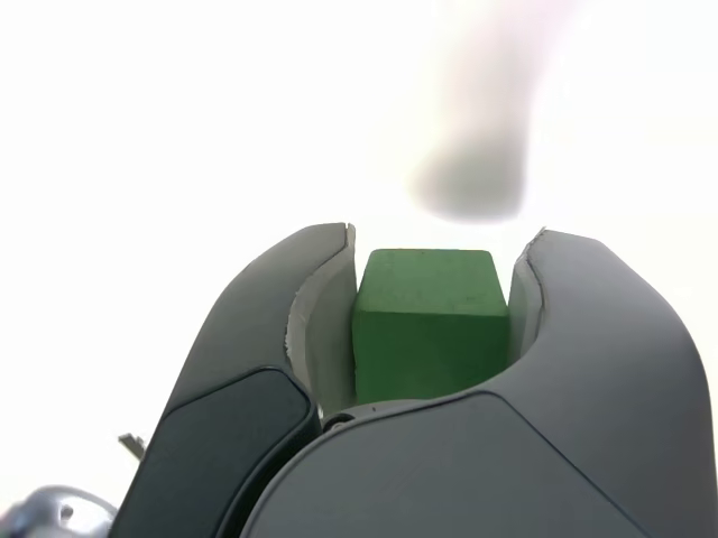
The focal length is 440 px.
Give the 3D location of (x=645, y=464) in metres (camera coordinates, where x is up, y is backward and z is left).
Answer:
(-0.023, -0.052, -0.035)

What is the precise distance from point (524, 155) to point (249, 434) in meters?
0.198

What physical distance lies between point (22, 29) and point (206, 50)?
9.6cm

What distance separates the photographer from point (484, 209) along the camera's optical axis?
9.11 inches

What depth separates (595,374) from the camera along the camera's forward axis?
6.3cm

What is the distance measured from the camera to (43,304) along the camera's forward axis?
0.301m

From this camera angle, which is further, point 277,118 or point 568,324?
point 277,118

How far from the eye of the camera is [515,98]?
0.671 ft

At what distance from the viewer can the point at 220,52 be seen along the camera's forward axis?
0.212 meters

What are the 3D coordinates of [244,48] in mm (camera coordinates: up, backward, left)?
(107, -210, 54)

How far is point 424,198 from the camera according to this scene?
0.233m

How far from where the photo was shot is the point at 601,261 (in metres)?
0.084

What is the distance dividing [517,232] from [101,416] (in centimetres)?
34.0

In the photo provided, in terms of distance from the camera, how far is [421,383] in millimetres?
111

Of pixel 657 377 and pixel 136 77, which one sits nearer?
pixel 657 377

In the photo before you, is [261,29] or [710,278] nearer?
[261,29]

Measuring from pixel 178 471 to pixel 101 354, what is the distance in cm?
30.3

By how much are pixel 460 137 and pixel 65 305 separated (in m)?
0.280

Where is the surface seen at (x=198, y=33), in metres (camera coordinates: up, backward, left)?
(0.114, -0.209, 0.076)

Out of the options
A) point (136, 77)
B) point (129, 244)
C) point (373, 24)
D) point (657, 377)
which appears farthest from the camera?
point (129, 244)

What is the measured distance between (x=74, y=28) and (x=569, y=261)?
25.3 centimetres

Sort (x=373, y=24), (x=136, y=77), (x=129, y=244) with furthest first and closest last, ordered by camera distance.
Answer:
(x=129, y=244) > (x=136, y=77) > (x=373, y=24)

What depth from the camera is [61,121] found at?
0.238 meters
